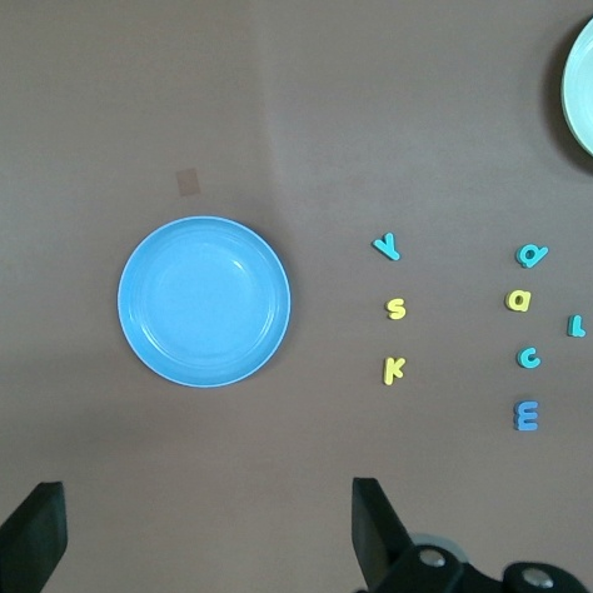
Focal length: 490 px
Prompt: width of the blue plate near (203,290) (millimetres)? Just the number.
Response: 197

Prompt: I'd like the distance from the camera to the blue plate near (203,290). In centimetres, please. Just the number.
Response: 57.2

